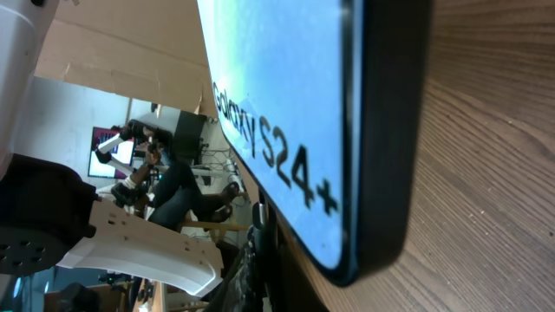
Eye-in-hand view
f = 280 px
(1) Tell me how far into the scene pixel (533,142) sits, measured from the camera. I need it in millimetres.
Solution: Roughly 241 mm.
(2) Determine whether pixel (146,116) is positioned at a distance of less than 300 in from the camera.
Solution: Yep.
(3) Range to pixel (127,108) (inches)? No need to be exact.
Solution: Roughly 126 in.
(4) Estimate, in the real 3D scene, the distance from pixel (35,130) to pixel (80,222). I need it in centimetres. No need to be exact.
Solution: Roughly 351 cm.
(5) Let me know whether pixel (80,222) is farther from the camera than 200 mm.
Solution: Yep.
